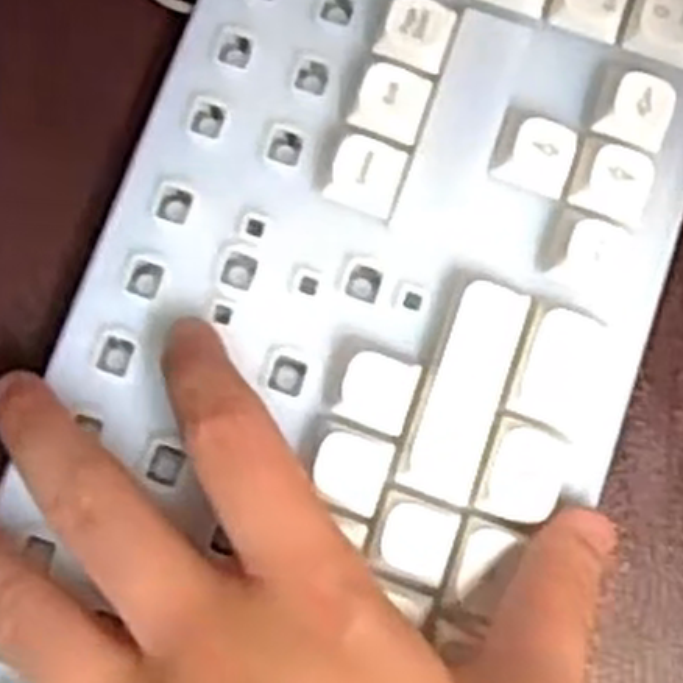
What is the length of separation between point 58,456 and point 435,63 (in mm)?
128

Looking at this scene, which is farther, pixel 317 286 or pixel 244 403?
pixel 317 286

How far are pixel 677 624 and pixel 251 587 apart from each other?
0.116m

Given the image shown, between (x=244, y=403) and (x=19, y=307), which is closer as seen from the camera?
(x=244, y=403)

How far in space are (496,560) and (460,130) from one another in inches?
3.94

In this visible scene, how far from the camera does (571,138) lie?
0.290 meters

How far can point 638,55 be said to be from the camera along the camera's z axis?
0.300 meters

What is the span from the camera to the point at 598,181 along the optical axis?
0.291 metres

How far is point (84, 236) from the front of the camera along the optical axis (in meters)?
0.314

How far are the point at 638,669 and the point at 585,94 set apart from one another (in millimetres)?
136

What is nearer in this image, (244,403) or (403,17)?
(244,403)

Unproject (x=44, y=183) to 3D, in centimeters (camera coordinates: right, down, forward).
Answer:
(-7.8, -4.1, 31.7)

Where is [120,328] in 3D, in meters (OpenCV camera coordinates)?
(-0.052, -0.003, 0.288)

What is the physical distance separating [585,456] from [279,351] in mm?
74

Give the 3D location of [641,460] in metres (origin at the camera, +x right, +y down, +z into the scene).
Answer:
(0.072, 0.028, 0.307)

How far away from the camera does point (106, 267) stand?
29.0 cm

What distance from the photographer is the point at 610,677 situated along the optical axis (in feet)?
0.989

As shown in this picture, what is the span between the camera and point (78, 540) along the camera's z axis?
249 mm

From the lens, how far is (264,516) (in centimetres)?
24.3

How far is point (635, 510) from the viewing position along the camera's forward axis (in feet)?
0.999
